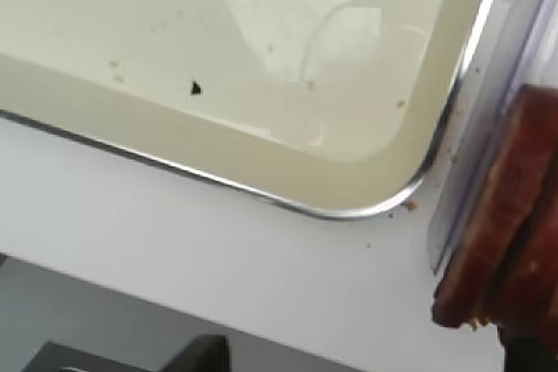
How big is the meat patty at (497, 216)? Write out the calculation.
True size ≈ 5.9 cm
Opposite edges: (452, 326), (550, 88)
Apparent size = √((550 - 452)² + (326 - 88)²) = 257 px
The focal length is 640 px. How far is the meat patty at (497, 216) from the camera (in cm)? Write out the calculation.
Depth = focal length × true size / apparent size = 640 × 5.9 / 257 = 14.7 cm
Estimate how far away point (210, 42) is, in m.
0.195
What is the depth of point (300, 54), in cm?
19.4
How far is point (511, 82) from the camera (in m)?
0.194
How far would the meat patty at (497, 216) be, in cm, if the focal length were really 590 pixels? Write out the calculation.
Depth = focal length × true size / apparent size = 590 × 5.9 / 257 = 13.5 cm
